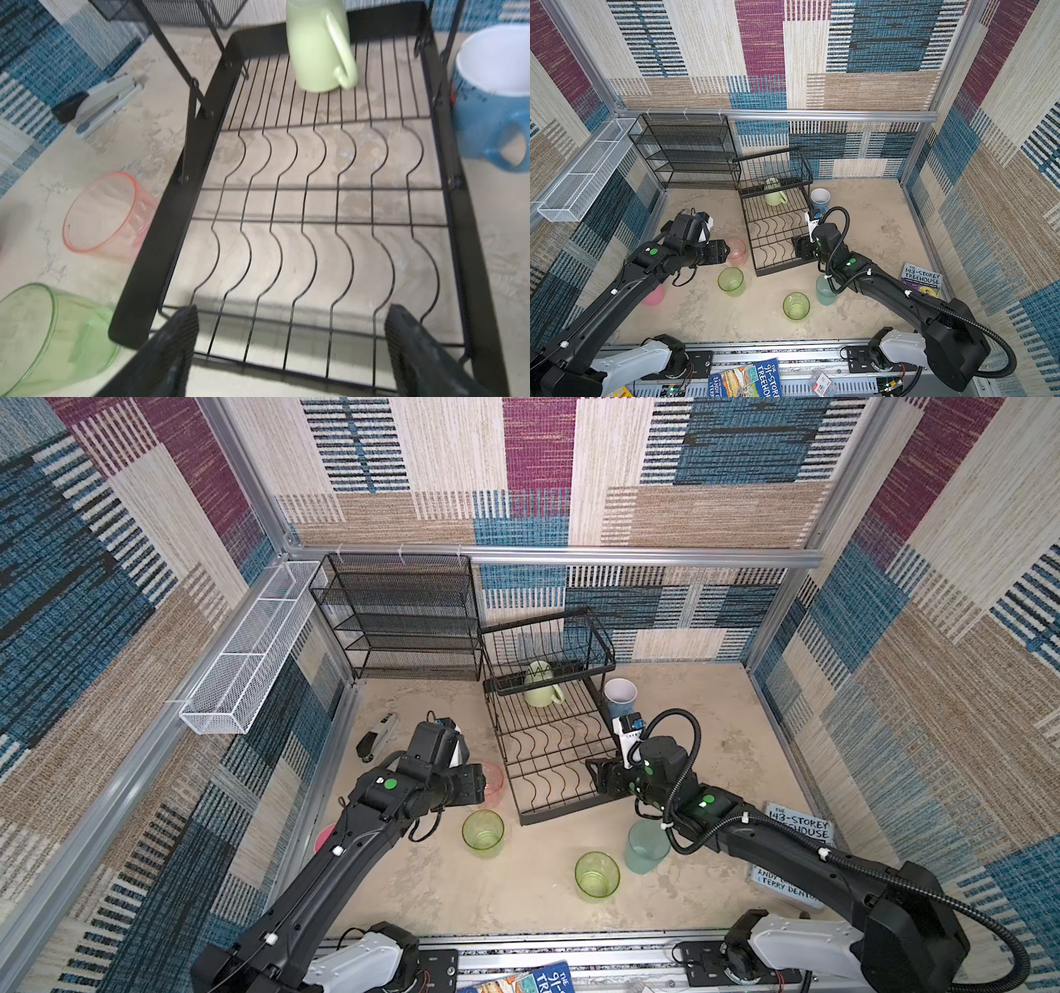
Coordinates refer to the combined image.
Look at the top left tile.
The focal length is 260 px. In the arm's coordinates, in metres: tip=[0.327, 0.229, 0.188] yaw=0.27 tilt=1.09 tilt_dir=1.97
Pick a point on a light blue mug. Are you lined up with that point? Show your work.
Light blue mug: at (504, 100)
Going straight down, the gripper lands at: (336, 353)
Offset right in the image ≈ 0.158 m
Offset up in the image ≈ 0.154 m
Image right, in the arm's axes = (cos(yaw), sin(yaw)) = (cos(0.27), sin(0.27)) = (0.964, 0.267)
Image up, in the arm's axes = (-sin(yaw), cos(yaw)) = (-0.267, 0.964)
Move = offset right * image right + offset up * image up = 0.158 * (0.964, 0.267) + 0.154 * (-0.267, 0.964) = (0.111, 0.191) m
Target = tip + move = (0.327, 0.229) + (0.111, 0.191) = (0.438, 0.420) m
Length of the move = sqrt(0.111^2 + 0.191^2) = 0.221 m
Lined up (within 0.02 m)? 0.221 >= 0.02, so no
